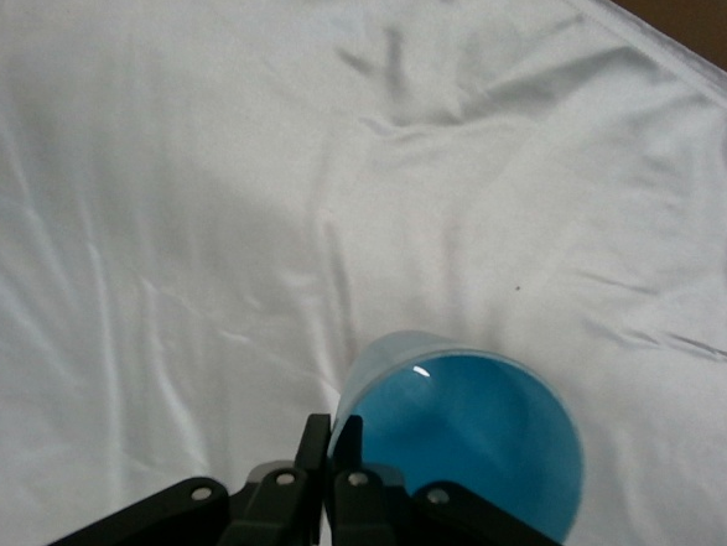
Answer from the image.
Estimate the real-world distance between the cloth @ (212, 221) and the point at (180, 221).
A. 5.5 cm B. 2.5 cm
B
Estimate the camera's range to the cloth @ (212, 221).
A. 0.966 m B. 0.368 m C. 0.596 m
B
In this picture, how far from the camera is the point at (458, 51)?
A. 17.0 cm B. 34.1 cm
B
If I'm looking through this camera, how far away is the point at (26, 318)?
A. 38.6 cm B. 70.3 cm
A
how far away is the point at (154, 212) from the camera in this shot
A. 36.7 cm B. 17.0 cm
A
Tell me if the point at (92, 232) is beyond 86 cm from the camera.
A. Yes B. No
B
